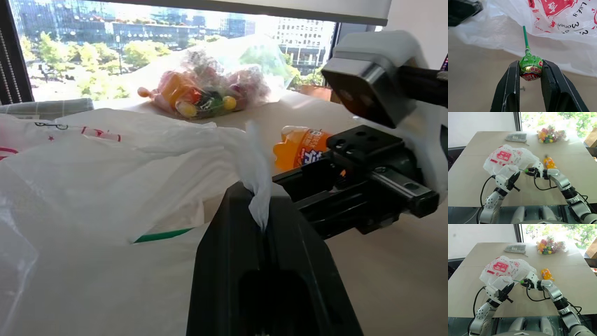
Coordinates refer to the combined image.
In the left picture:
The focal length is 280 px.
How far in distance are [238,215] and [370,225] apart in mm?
108

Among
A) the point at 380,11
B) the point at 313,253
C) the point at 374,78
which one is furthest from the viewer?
the point at 380,11

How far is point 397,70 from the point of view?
0.395ft

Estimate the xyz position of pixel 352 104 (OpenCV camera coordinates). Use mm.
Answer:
(73, -37, 156)

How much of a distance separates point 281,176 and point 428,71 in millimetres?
82

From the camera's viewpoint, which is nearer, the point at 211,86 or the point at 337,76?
the point at 337,76

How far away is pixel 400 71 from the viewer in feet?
0.396

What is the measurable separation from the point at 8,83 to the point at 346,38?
27.18 inches

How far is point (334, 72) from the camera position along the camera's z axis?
139 millimetres

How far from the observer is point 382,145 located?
0.146 meters

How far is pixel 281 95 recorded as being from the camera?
70.6cm

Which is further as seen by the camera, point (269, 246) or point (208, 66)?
point (208, 66)

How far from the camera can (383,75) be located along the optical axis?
120 mm

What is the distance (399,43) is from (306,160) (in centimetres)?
18.3

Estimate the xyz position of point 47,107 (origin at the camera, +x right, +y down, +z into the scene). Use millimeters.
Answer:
(-274, -97, 423)

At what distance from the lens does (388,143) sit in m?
0.147

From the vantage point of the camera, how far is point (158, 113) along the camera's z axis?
531mm

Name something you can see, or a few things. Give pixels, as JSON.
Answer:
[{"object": "film", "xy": [257, 189]}]
